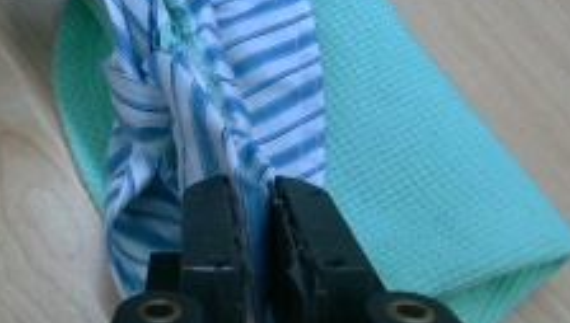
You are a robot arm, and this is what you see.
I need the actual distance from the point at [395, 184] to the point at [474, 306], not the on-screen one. 0.042m
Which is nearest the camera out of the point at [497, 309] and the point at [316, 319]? The point at [316, 319]
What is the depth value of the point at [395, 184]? 0.165m
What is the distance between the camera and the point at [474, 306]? 0.166m
